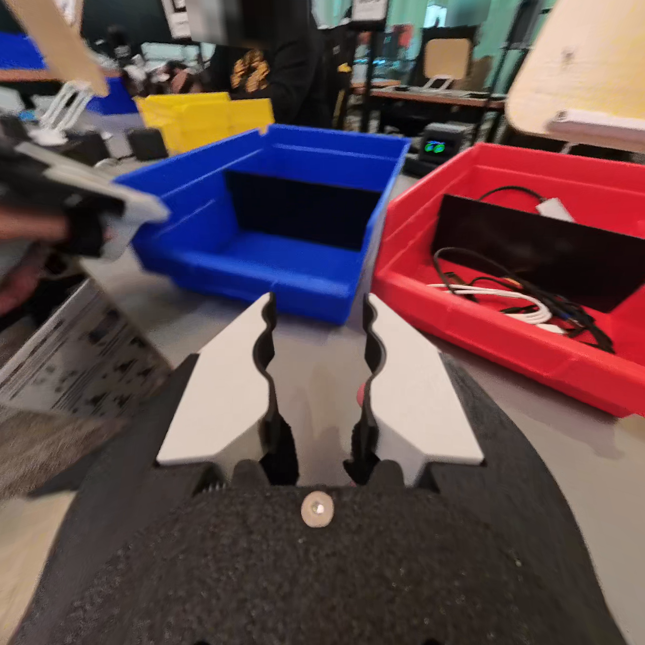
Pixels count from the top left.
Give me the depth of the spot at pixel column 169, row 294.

Around 27.5 centimetres.

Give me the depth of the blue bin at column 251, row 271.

Around 21.5 centimetres.

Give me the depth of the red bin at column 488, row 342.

Around 19.4 centimetres.

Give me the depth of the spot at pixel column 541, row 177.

Around 33.8 centimetres.

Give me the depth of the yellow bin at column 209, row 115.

Around 67.8 centimetres.

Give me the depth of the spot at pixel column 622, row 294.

Around 25.2 centimetres.

